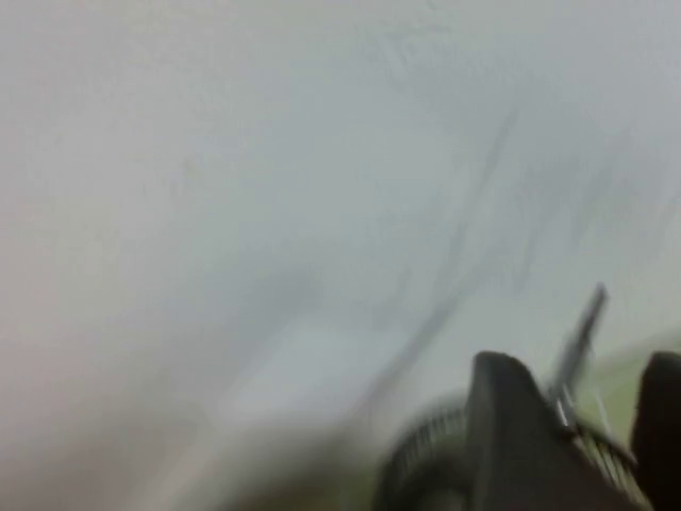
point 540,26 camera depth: 6.7 in.
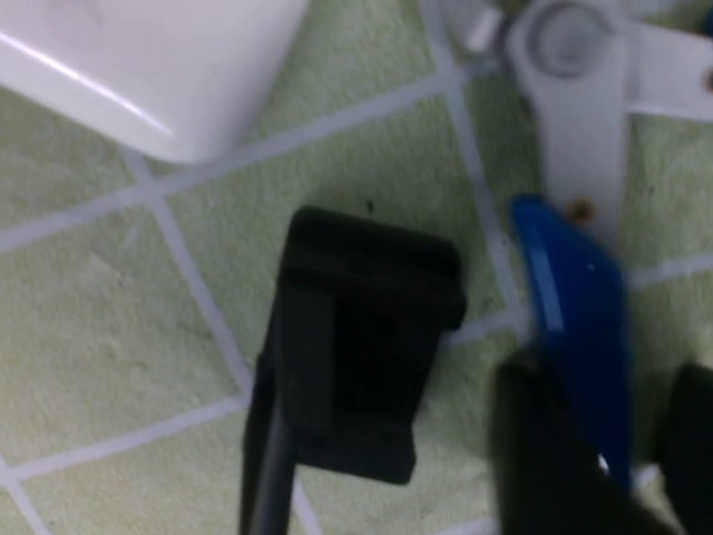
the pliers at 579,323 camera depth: 4.0 in.
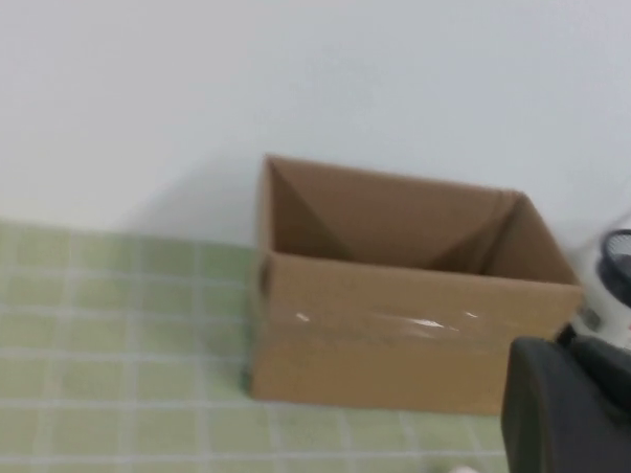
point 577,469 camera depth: 2.6 in.
